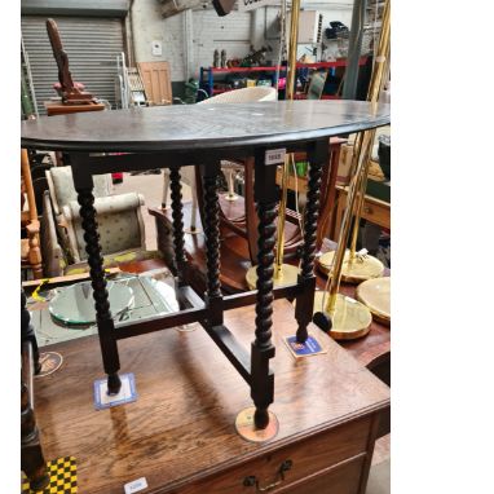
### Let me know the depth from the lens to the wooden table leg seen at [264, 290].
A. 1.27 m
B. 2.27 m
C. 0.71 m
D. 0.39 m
A.

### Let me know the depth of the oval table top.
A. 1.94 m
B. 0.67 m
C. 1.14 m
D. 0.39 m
C.

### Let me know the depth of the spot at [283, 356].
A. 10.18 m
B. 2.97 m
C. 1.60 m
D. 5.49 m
C.

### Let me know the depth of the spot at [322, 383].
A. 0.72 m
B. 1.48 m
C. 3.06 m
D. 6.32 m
B.

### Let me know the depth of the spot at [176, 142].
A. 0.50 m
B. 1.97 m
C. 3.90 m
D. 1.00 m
D.

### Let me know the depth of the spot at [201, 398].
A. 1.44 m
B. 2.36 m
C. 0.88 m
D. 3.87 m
A.

